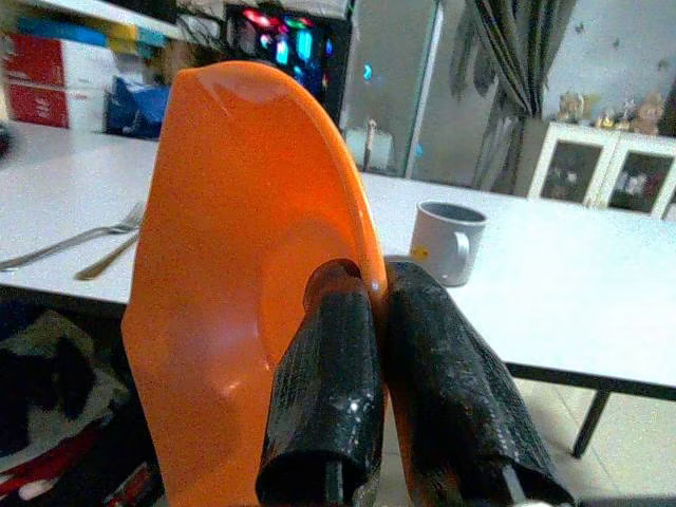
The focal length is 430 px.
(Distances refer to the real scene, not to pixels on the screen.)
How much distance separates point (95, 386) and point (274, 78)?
948 mm

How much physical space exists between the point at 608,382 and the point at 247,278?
1.059ft

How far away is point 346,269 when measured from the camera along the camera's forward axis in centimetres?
8.6

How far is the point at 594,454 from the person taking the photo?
1147mm

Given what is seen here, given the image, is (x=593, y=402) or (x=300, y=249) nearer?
(x=300, y=249)

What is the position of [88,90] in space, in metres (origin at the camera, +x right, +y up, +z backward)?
(-0.602, 0.379, -1.026)

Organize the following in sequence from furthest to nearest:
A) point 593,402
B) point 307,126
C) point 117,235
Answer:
point 593,402 → point 117,235 → point 307,126

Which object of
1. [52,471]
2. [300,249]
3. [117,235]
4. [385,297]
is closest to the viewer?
[385,297]

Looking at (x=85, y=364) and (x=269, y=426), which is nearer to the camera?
(x=269, y=426)

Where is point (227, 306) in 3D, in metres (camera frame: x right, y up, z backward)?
(-0.051, -0.027, -0.196)

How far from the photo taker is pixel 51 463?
753mm

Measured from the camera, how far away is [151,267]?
20.4cm

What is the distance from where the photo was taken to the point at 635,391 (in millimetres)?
350

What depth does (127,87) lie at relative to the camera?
103.5 centimetres

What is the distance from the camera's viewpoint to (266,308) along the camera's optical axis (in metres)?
0.186

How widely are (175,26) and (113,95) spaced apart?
0.390m

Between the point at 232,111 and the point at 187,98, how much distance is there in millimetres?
20

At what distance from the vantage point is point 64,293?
1.153 feet

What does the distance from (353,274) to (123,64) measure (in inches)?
51.30

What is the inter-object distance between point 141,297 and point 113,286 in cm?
18.6

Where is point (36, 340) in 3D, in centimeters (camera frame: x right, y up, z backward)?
(-62.8, -19.3, -88.7)

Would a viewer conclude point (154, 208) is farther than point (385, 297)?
Yes

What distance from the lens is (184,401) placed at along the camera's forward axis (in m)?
0.197
